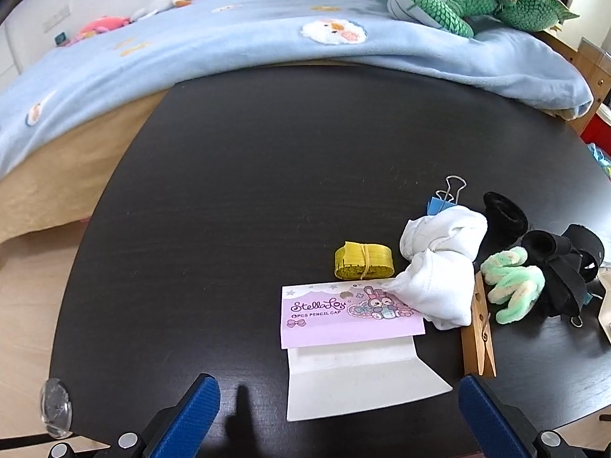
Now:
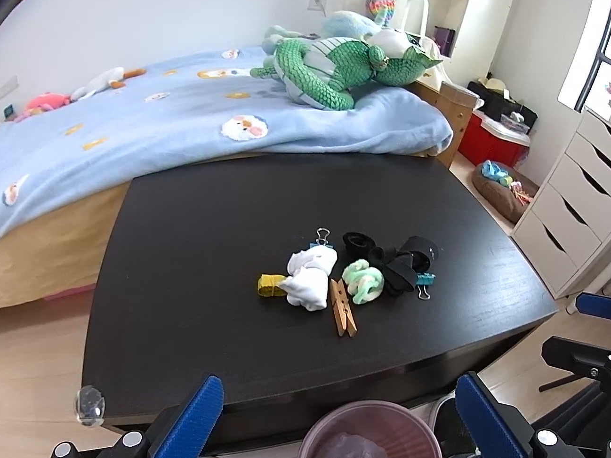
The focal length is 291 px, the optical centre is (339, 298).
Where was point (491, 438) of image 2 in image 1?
on the gripper
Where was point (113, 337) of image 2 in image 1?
[91, 310]
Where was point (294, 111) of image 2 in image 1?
[402, 23]
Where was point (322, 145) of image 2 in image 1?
[438, 69]
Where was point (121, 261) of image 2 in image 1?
[127, 188]
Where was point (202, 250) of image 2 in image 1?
[247, 178]
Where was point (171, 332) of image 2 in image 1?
[170, 317]
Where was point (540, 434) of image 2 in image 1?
on the gripper
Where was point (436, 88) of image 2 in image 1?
[572, 45]
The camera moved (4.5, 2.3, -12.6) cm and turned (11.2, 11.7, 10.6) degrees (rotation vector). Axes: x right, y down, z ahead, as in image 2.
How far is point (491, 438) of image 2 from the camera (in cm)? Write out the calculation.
In image 1: it moves with the camera, so can't triangulate
Estimated depth ≈ 7.8 cm
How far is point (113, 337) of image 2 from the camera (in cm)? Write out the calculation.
In image 1: (91, 310)
Lens distortion: too large to triangulate
Estimated depth ≈ 22.1 cm
